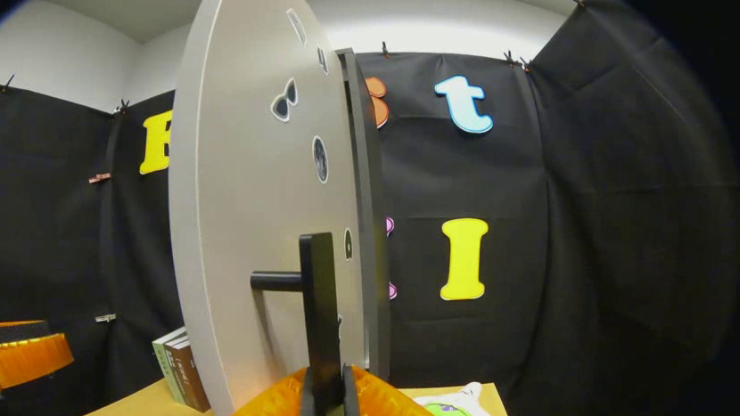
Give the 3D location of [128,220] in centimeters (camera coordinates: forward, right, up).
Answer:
(76.1, -85.9, -2.2)

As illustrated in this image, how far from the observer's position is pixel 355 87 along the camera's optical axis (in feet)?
1.479

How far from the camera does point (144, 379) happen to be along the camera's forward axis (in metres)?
0.628

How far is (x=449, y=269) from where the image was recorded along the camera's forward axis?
0.927m

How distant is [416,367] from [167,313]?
0.947 m

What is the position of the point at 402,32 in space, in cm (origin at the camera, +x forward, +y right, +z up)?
(101.8, 17.6, 86.3)

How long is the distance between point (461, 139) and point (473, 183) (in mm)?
177

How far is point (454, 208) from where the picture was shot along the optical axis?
36.64 inches

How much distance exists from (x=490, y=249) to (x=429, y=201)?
287 mm

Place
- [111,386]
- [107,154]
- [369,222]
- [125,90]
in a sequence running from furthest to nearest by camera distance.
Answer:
[125,90] → [107,154] → [111,386] → [369,222]

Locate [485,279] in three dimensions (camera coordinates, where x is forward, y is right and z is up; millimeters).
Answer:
(920, 414, -268)

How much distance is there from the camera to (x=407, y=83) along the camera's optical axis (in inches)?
37.65

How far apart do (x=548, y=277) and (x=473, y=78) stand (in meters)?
0.862

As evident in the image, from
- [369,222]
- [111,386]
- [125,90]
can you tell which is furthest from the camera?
[125,90]

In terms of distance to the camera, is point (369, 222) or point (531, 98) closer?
point (369, 222)

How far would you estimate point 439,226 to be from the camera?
0.931 metres

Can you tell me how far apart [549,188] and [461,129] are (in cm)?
39.3

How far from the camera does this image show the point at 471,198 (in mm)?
929

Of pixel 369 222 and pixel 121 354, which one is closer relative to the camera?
pixel 369 222

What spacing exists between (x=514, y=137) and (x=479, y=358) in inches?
36.98

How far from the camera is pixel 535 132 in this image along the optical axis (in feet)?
3.014

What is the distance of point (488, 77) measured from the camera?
3.122 ft
